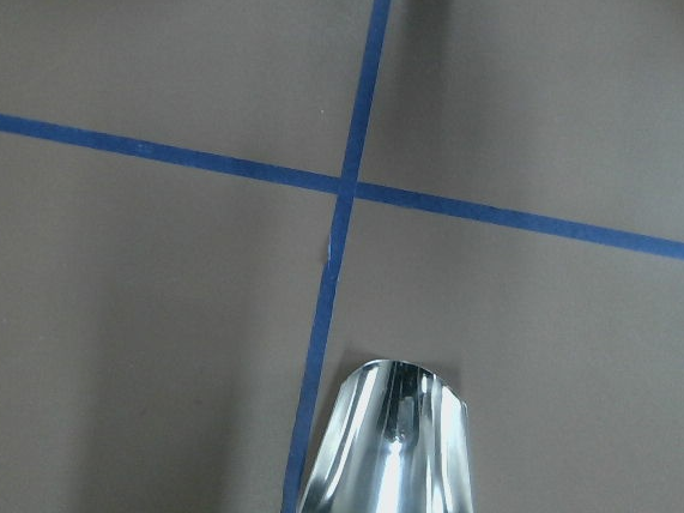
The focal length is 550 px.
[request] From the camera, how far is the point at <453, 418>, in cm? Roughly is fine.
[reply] 32 cm
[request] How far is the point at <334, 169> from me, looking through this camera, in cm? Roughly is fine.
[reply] 33 cm
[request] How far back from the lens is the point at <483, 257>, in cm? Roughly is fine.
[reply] 33 cm
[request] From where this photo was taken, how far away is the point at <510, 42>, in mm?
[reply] 335 mm
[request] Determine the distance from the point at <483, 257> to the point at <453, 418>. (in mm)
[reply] 96 mm
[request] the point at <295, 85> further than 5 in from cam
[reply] yes
